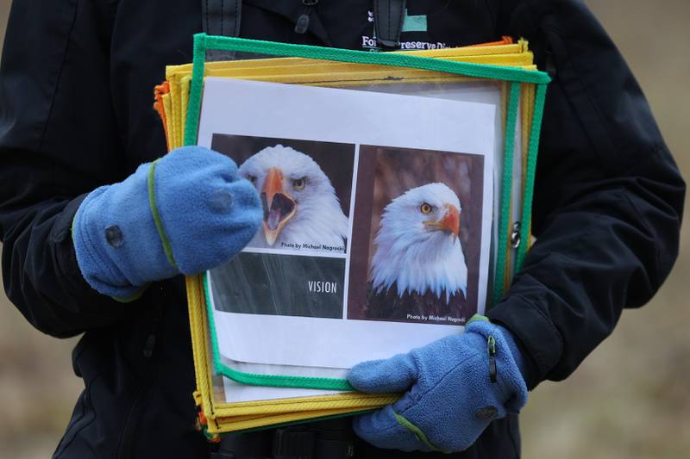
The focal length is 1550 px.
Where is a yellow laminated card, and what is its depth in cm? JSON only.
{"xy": [352, 210], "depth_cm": 115.8}
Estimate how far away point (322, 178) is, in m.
1.15
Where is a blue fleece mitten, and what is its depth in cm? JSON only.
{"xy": [164, 222], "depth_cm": 105.2}
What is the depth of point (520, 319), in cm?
116.0
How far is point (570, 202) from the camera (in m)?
1.26
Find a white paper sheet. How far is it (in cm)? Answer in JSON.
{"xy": [359, 132], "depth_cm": 115.5}
